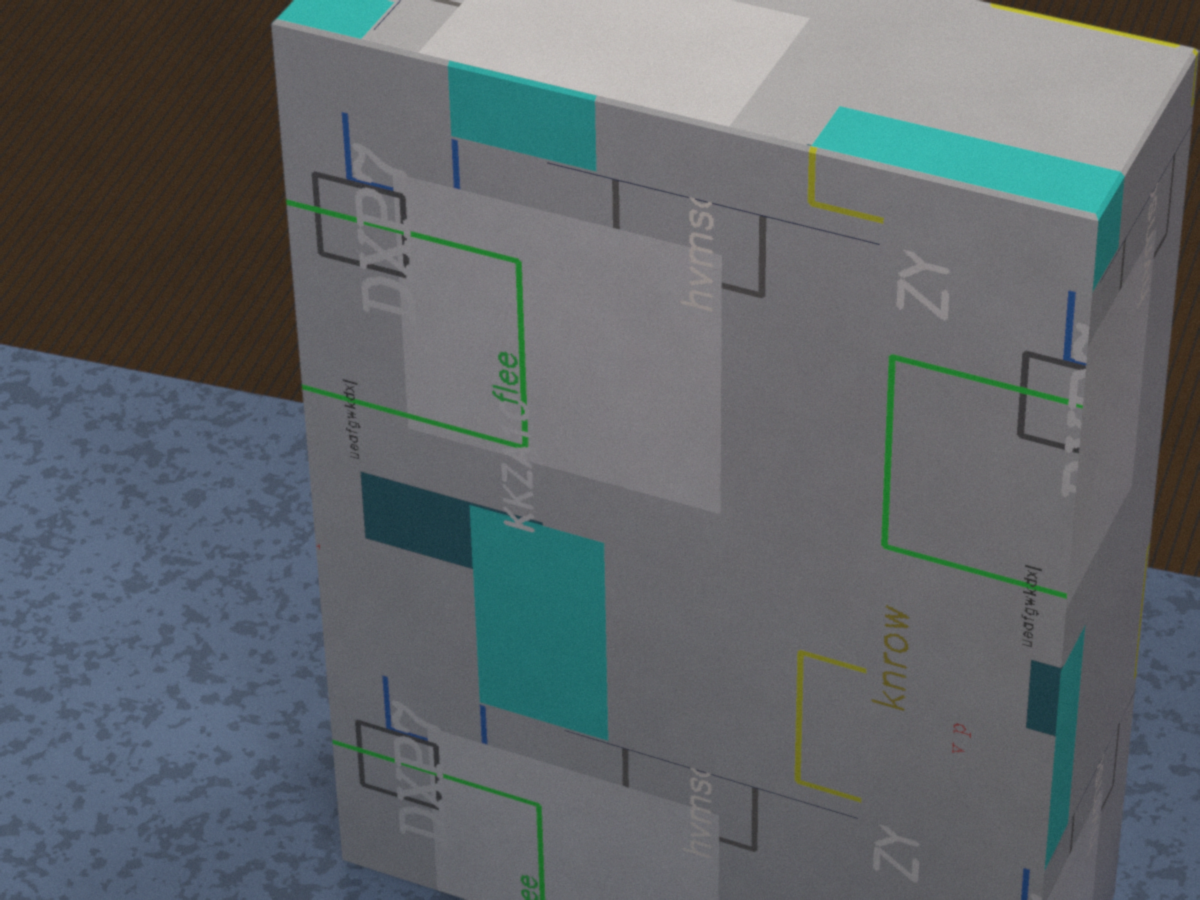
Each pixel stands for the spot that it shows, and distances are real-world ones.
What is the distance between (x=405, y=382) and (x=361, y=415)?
16 millimetres

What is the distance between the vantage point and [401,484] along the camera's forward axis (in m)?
0.754

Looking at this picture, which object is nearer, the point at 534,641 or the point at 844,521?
the point at 844,521

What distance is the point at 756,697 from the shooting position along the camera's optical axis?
0.747 meters

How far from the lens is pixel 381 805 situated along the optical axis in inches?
32.14

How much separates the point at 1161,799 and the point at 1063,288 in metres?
0.224

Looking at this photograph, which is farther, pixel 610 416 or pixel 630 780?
pixel 630 780

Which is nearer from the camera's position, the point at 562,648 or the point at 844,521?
the point at 844,521

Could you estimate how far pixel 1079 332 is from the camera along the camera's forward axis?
0.658 metres

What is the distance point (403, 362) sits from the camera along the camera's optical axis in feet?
2.404

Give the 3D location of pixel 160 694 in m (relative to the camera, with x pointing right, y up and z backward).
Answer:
(-0.103, -0.058, -0.878)

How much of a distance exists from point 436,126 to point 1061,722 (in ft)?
0.546

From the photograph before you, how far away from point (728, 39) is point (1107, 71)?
69mm

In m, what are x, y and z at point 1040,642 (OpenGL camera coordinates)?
(0.083, -0.036, -0.706)

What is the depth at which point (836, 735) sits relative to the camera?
744mm

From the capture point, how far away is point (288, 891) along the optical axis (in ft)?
2.714

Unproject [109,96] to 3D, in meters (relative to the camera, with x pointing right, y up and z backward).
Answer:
(-0.320, 0.231, -2.438)

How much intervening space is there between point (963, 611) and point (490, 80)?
0.135 meters

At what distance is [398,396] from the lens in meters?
0.739

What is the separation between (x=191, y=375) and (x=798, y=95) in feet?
5.113

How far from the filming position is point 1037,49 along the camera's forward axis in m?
0.682
